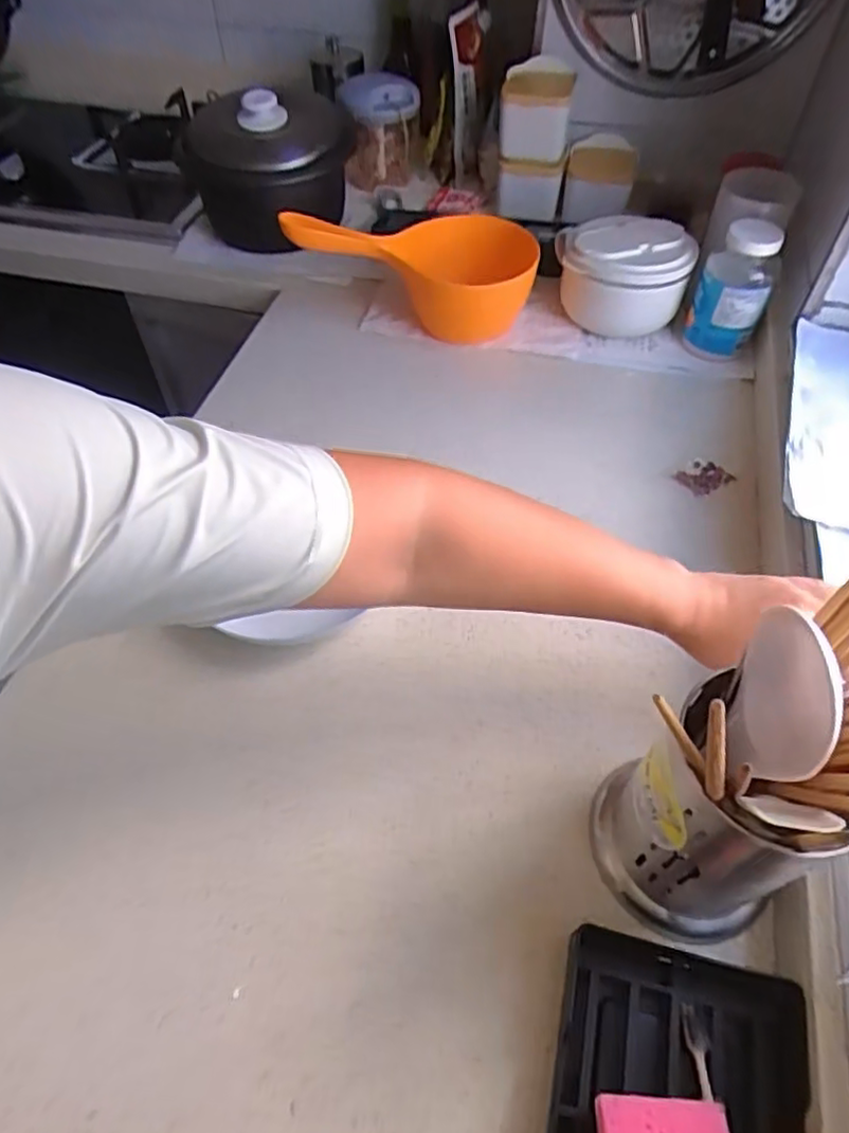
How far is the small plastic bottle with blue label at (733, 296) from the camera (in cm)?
75.5
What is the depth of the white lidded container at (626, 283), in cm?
81.3
